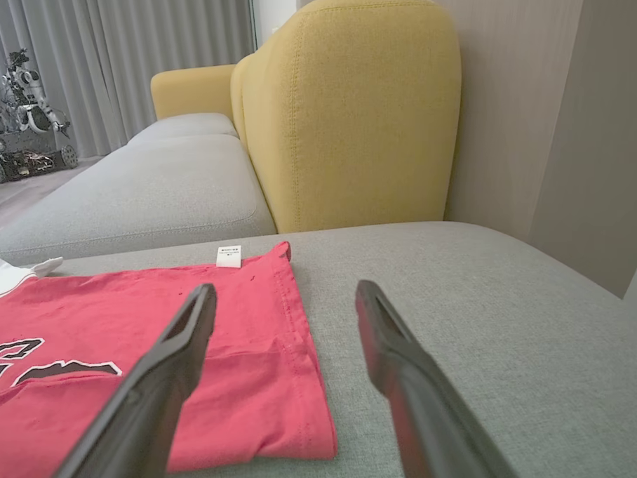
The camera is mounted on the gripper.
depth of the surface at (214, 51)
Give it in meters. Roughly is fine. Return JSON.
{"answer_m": 3.31}
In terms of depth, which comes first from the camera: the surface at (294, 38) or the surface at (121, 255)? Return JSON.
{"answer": "surface at (121, 255)"}
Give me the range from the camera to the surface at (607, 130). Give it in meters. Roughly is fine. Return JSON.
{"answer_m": 0.49}
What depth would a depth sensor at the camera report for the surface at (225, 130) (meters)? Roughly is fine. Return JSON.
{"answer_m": 1.75}
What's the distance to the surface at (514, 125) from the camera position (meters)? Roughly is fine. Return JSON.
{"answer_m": 0.53}
